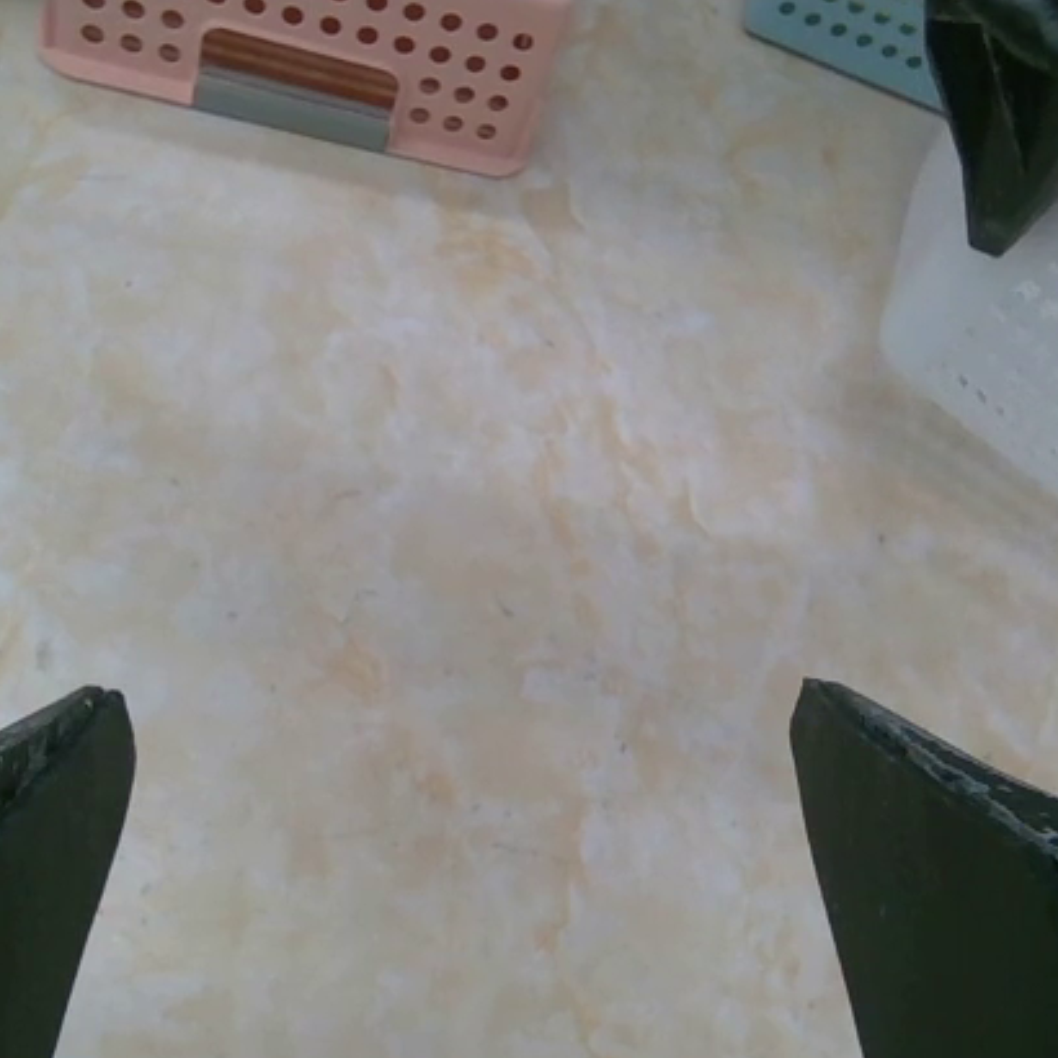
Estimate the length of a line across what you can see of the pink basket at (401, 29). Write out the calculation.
Physical span ≈ 20.0 cm
Edge pixels: (45, 58), (550, 58)
Span in pixels = 550 - 45 = 505 px
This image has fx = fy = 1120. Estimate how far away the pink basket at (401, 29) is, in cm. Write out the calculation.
Depth = focal length * physical span / span in pixels = 1120 * 20.0 / 505 = 44.4 cm
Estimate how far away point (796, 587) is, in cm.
45.2
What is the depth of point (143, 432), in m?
0.391
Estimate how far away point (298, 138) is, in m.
0.462
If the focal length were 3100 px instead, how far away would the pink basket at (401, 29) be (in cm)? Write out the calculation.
Depth = focal length * physical span / span in pixels = 3100 * 20.0 / 505 = 122.8 cm
